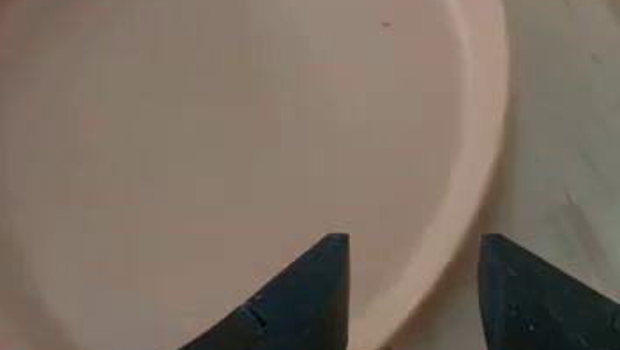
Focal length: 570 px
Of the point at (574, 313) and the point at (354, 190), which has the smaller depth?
point at (574, 313)

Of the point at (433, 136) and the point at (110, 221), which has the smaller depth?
point at (433, 136)

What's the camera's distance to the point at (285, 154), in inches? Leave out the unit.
6.5

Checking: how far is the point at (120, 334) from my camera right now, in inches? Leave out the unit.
6.4

